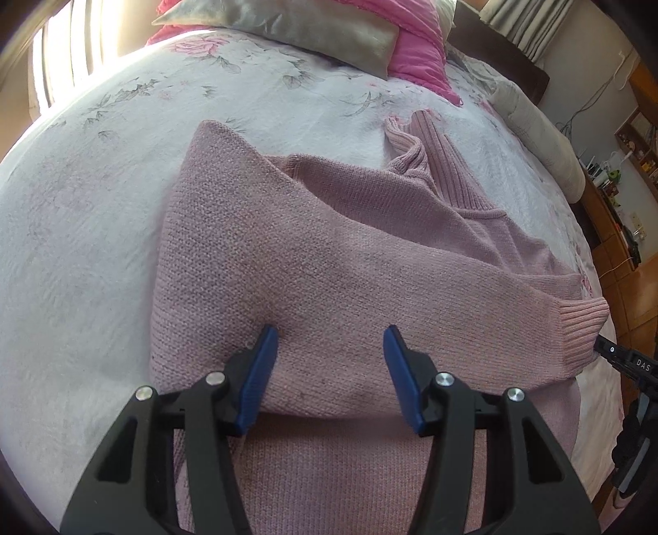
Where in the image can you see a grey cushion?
(287, 32)

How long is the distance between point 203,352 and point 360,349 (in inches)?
3.34

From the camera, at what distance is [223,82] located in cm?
20.9

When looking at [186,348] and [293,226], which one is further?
[293,226]

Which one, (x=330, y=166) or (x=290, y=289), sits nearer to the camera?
(x=290, y=289)

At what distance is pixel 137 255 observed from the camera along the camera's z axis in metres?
0.112

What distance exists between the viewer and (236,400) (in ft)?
0.221

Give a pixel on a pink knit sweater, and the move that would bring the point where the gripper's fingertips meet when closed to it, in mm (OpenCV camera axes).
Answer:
[329,255], offset (0, -43, 22)

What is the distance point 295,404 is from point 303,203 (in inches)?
4.67

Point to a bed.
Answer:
[82,230]

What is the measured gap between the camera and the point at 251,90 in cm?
22.5

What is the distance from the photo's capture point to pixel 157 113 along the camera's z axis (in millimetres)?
152

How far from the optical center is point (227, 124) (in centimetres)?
19.2

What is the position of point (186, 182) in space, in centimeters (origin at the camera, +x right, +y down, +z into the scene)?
(-7.7, -4.6, 11.3)

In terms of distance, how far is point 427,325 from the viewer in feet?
0.516

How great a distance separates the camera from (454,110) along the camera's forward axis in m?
0.344

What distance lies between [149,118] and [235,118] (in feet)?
0.279

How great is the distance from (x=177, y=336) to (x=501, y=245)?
30.4 centimetres

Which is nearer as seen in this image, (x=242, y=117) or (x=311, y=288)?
(x=311, y=288)

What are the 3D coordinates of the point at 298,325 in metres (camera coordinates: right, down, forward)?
(-0.016, 0.029, 0.127)
